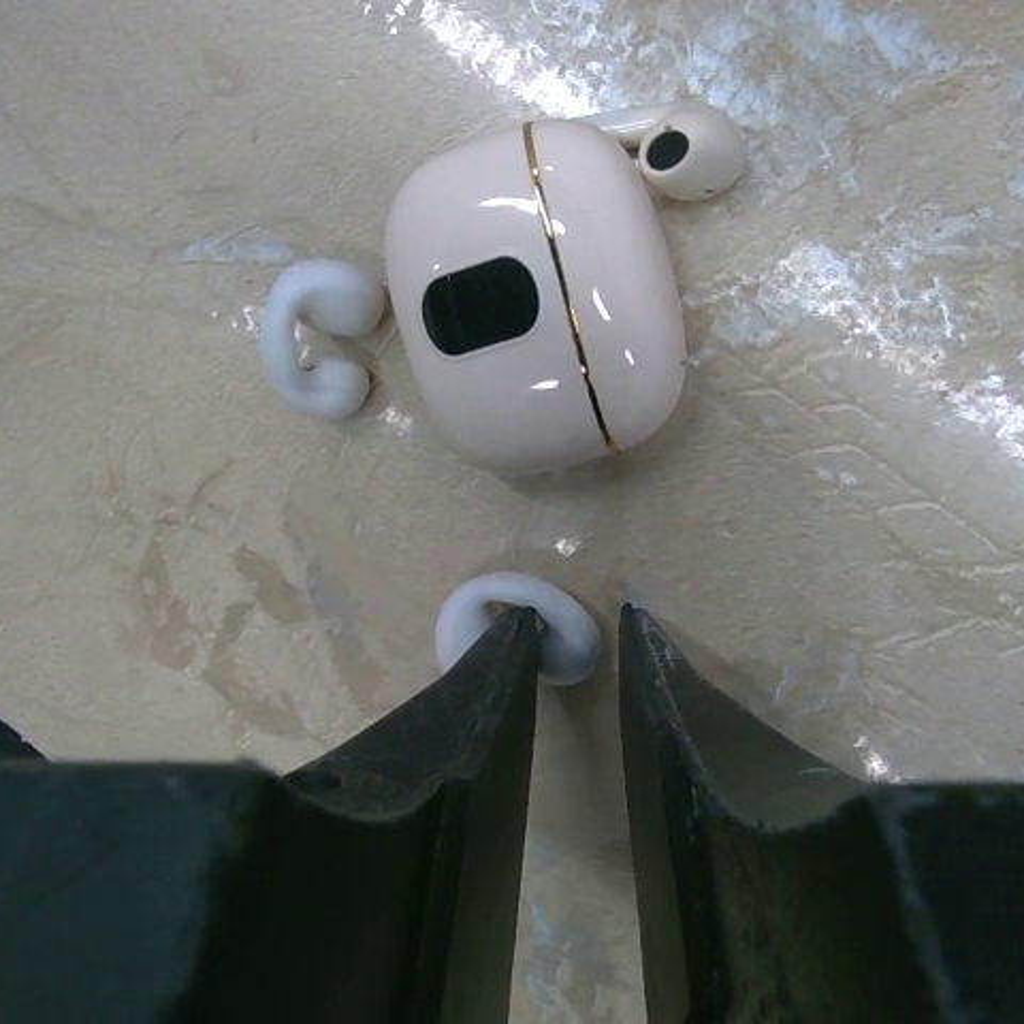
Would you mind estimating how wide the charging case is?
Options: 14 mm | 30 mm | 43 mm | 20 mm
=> 43 mm
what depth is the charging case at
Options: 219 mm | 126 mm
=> 126 mm
